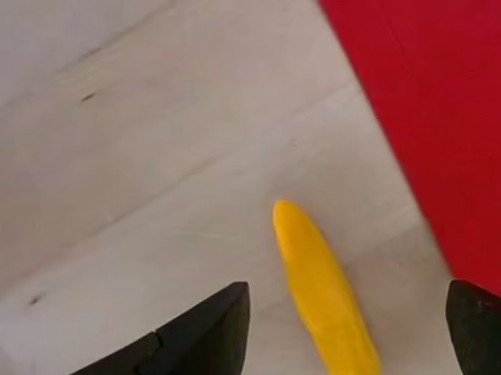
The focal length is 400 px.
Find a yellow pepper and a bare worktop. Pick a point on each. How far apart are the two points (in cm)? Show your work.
Yellow pepper: at (326, 302), depth ~ 10.8 cm
Bare worktop: at (86, 186), depth ~ 10.7 cm
Difference across the image ~ 7.1 cm
Depth difference = 10.8 - 10.7 = 0.1 cm
Total distance = sqrt(difference across the image**2 + depth difference**2) = sqrt(7.1**2 + 0.1**2) = 7.1 cm
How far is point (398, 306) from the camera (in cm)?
11.2
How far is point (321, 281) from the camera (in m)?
0.108
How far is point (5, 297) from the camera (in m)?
0.109
